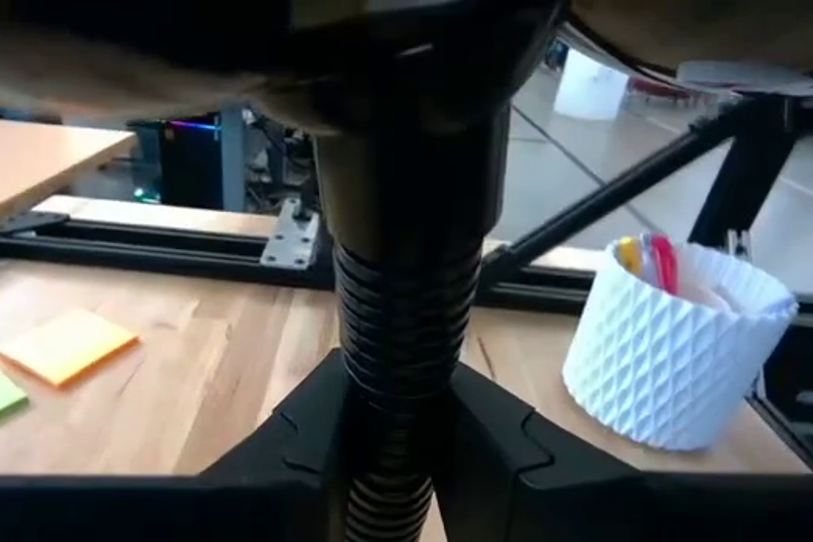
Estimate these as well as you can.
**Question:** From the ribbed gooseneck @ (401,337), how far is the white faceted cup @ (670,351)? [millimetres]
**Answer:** 327

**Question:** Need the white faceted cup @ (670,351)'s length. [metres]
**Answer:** 0.160

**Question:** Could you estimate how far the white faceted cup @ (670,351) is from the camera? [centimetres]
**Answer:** 32.7

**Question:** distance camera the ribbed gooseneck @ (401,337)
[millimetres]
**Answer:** 74

